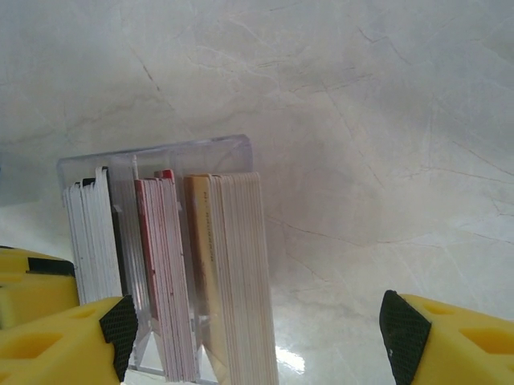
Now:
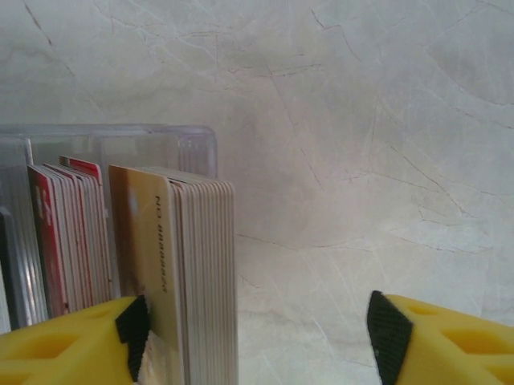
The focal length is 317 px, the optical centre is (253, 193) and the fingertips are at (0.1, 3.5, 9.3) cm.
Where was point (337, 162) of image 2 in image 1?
[396, 160]
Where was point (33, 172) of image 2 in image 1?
[136, 182]
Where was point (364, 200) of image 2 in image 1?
[428, 196]
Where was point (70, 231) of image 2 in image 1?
[155, 218]
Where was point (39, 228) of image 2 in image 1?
[140, 222]
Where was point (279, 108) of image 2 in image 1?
[336, 117]
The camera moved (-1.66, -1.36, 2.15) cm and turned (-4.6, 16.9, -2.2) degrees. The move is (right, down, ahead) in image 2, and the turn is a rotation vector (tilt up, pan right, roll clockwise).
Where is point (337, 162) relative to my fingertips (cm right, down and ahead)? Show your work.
Match in image 1: (396, 160)
Lens distortion: small
Without the rotation = (396, 160) rotated by (4.6, -16.9, 2.2) degrees = (296, 141)
Parallax in x = 296 − 337 = -41 px
Pixels from centre = 296 − 253 = 43 px
Depth = (focal length × move right − pixels from centre × move ahead) / parallax = (317 × (-1.66) − 43 × 2.15) / (-41) = (-526.22 − 92.45) / (-41) = -618.67 / (-41) = 15.1 cm
Right of the camera = (x − centre x) × depth / focal length = (337 − 253) × 15.1 / 317 = 4.0 cm
Down from the camera = (y − centre y) × depth / focal length = (162 − 193) × 15.1 / 317 = -1.5 cm
Offset = (right, down, depth) − fingertips = (4.0, -1.5, 15.1) − (0.1, 3.5, 9.3) = (3.9, -5.0, 5.8) cm
Is that point where the fingertips would close? no
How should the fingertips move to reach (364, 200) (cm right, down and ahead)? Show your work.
Match in image 1: (428, 196)
Lens distortion: small
Without the rotation = (428, 196) rotated by (4.6, -16.9, 2.2) degrees = (321, 176)
Parallax in x = 321 − 364 = -43 px
Pixels from centre = 321 − 253 = 68 px
Depth = (focal length × move right − pixels from centre × move ahead) / parallax = (317 × (-1.66) − 68 × 2.15) / (-43) = (-526.22 − 146.2) / (-43) = -672.42 / (-43) = 15.6 cm
Right of the camera = (x − centre x) × depth / focal length = (364 − 253) × 15.6 / 317 = 5.5 cm
Down from the camera = (y − centre y) × depth / focal length = (200 − 193) × 15.6 / 317 = 0.3 cm
Offset = (right, down, depth) − fingertips = (5.5, 0.3, 15.6) − (0.1, 3.5, 9.3) = (5.4, -3.2, 6.3) cm
Is that point where the fingertips would close? no
